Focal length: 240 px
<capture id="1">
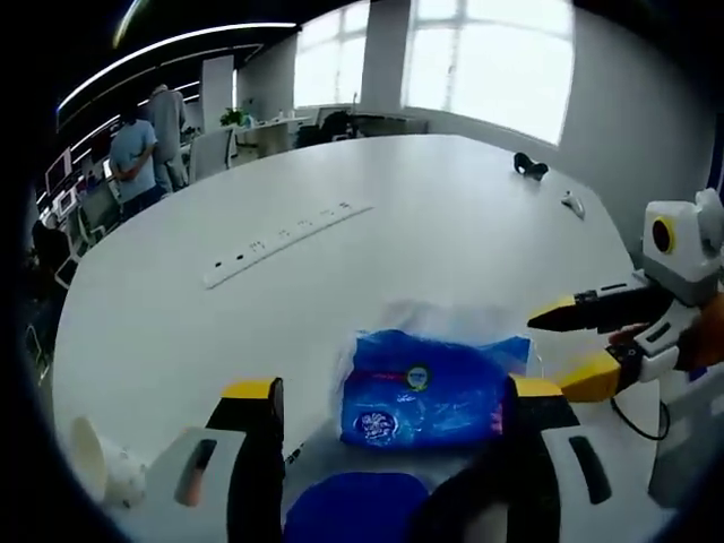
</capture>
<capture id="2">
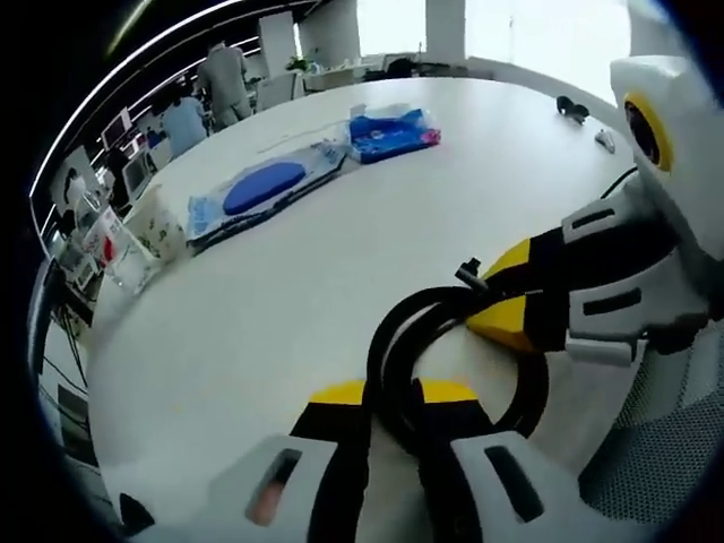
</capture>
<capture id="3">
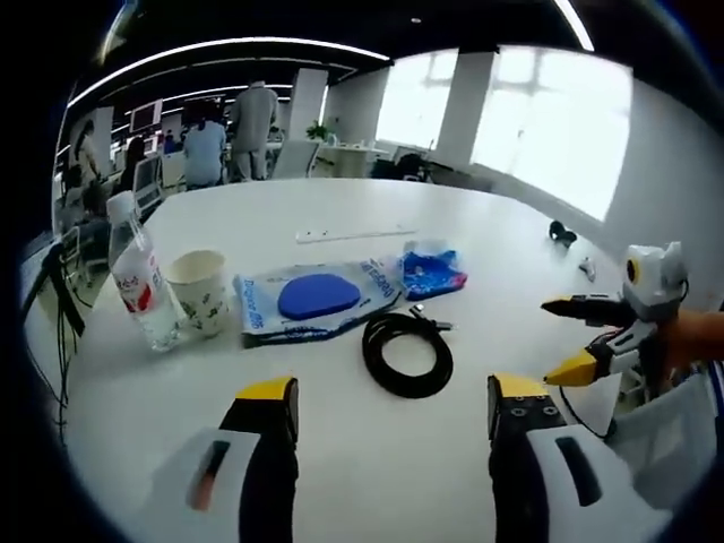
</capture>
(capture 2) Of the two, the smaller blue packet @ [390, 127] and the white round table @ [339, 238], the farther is the smaller blue packet.
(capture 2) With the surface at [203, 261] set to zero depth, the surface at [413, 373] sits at -7.0 centimeters.
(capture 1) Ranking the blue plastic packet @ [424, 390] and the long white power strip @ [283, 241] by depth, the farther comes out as the long white power strip.
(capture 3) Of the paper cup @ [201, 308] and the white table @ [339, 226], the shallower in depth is the paper cup.
